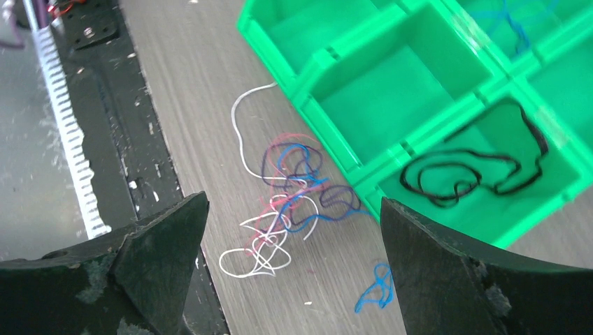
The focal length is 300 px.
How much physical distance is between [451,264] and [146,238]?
0.09 meters

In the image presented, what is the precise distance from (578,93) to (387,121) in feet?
0.76

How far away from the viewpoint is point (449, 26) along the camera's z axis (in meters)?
0.30

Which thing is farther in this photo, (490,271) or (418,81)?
(418,81)

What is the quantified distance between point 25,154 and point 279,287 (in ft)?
1.22

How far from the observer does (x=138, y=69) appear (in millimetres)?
404

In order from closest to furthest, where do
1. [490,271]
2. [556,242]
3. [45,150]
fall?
[490,271], [556,242], [45,150]

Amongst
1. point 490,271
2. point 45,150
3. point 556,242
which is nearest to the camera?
point 490,271

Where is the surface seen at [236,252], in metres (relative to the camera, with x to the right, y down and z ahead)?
(-0.073, 0.100, 0.360)

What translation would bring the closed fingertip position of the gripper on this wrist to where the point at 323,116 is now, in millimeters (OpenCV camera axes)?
(30, -73, 179)

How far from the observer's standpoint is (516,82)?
0.949 feet

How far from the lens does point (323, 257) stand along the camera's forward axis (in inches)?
13.89

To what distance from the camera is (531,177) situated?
324 millimetres

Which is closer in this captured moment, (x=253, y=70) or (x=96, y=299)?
(x=96, y=299)

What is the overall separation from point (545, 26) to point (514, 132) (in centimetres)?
17.7

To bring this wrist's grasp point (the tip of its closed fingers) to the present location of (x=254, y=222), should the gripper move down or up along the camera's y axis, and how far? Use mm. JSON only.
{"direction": "down", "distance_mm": 48}

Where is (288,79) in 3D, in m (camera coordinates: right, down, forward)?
(-0.011, -0.102, 0.344)

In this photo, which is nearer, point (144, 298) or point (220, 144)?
point (144, 298)

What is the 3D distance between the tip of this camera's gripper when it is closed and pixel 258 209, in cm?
22.3

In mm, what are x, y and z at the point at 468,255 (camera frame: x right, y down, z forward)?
(44, 22, 77)

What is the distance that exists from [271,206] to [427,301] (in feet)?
0.90

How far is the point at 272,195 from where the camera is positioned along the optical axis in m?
0.37

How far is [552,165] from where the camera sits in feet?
0.96

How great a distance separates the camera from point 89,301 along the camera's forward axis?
0.07 metres

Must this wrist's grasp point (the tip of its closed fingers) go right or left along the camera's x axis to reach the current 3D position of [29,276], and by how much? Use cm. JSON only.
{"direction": "left", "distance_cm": 4.3}

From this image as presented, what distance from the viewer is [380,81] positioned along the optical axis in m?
0.38

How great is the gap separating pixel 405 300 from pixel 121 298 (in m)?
0.10
